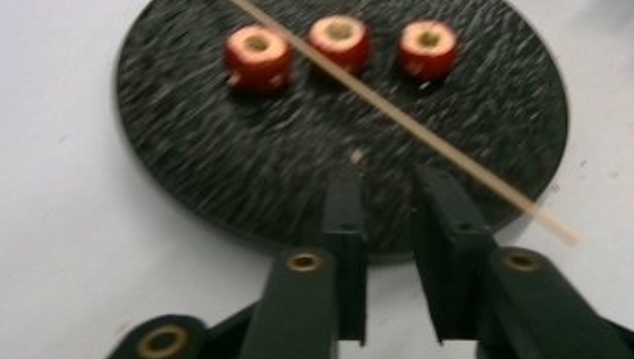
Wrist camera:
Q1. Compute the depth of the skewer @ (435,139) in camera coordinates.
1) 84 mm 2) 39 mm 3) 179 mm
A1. 3)

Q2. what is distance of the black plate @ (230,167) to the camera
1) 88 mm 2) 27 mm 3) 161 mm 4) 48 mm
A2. 3)

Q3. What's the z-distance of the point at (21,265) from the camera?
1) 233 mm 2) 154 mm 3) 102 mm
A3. 2)

